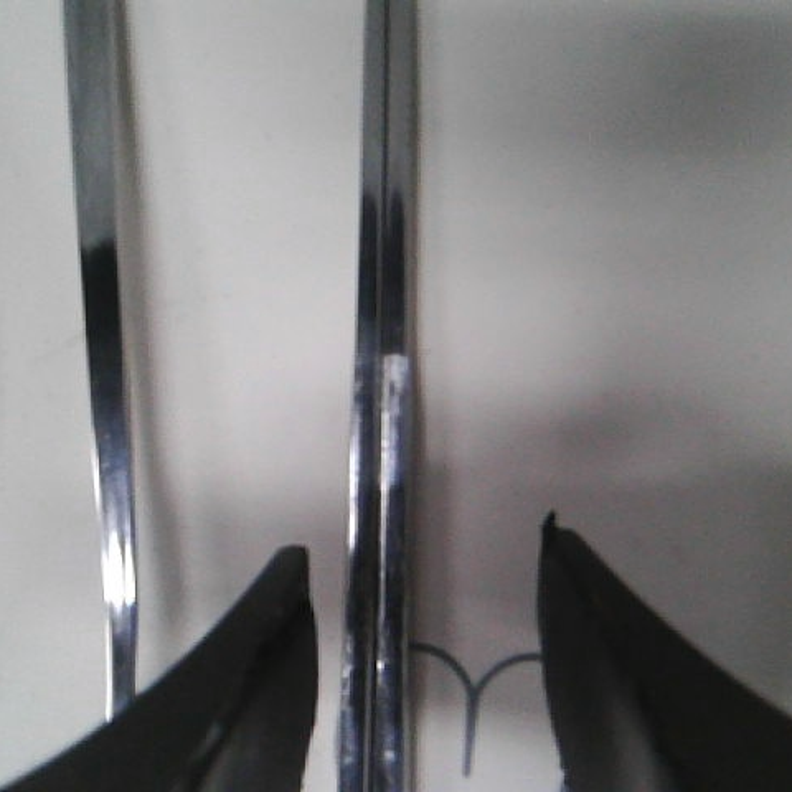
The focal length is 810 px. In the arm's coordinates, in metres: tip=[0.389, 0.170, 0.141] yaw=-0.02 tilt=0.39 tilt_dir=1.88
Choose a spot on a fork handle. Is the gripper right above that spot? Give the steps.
Fork handle: pixel (101, 365)
Spot straight below the gripper: (452, 557)
Offset right in the picture ≈ -0.061 m
Offset up in the picture ≈ 0.036 m
Picture right, in the arm's axes = (cos(yaw), sin(yaw)) = (cos(-0.02), sin(-0.02)) = (1.000, -0.020)
Picture up, in the arm's axes = (-sin(yaw), cos(yaw)) = (0.020, 1.000)
Move = offset right × picture right + offset up × picture up = -0.061 × (1.000, -0.020) + 0.036 × (0.020, 1.000) = (-0.060, 0.037) m
Goal = tip + move = (0.389, 0.170) + (-0.060, 0.037) = (0.329, 0.207) m
Length of the move = √((-0.060)² + 0.037²) = 0.070 m
Lined up (within 0.02 m)? 0.070 ≥ 0.02, so no
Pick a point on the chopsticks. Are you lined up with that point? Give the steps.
Chopsticks: pixel (381, 414)
Spot straight below the gripper: (452, 557)
Offset right in the picture ≈ -0.011 m
Offset up in the picture ≈ 0.026 m
Picture right, in the arm's axes = (cos(yaw), sin(yaw)) = (cos(-0.02), sin(-0.02)) = (1.000, -0.020)
Picture up, in the arm's axes = (-sin(yaw), cos(yaw)) = (0.020, 1.000)
Move = offset right × picture right + offset up × picture up = -0.011 × (1.000, -0.020) + 0.026 × (0.020, 1.000) = (-0.010, 0.026) m
Goal = tip + move = (0.389, 0.170) + (-0.010, 0.026) = (0.379, 0.196) m
Length of the move = √((-0.010)² + 0.026²) = 0.028 m
Lined up (within 0.02 m)? 0.028 ≥ 0.02, so no
